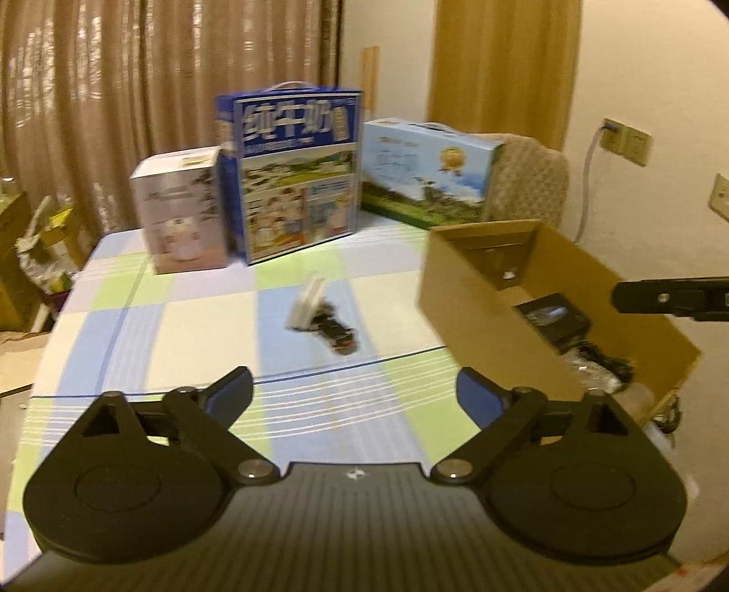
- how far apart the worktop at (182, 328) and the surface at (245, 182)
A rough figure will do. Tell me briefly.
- Somewhere around 234 mm.
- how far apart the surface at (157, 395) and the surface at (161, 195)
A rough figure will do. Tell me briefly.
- Somewhere around 297 mm.
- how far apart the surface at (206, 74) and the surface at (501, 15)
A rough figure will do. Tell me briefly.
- Somewhere around 1162 mm.
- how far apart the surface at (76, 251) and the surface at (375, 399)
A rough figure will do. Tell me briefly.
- Somewhere around 1064 mm.
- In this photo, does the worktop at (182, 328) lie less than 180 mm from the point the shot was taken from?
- no
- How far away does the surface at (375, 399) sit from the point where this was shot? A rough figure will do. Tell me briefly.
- 366 mm, roughly.
